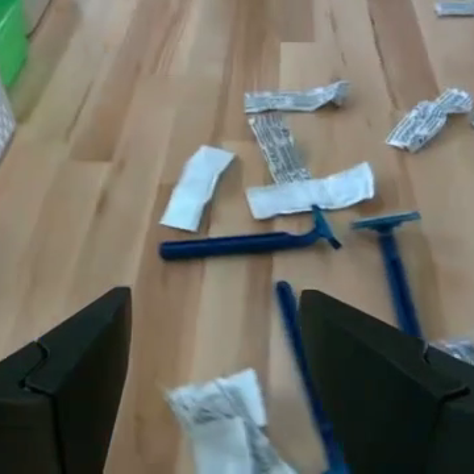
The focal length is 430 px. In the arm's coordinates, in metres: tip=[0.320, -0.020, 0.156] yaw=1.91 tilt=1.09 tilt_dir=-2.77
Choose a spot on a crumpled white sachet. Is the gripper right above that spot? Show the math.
Crumpled white sachet: pixel (215, 408)
Where the gripper would land: (214, 460)
Offset right in the image ≈ 0.001 m
Offset up in the image ≈ 0.024 m
Image right, in the arm's axes = (cos(yaw), sin(yaw)) = (cos(1.91), sin(1.91)) = (-0.333, 0.943)
Image up, in the arm's axes = (-sin(yaw), cos(yaw)) = (-0.943, -0.333)
Move = offset right × image right + offset up × image up = 0.001 × (-0.333, 0.943) + 0.024 × (-0.943, -0.333) = (-0.023, -0.007) m
Target = tip + move = (0.320, -0.020) + (-0.023, -0.007) = (0.297, -0.027) m
Length of the move = √((-0.023)² + (-0.007)²) = 0.024 m
Lined up (within 0.02 m)? 0.024 ≥ 0.02, so no
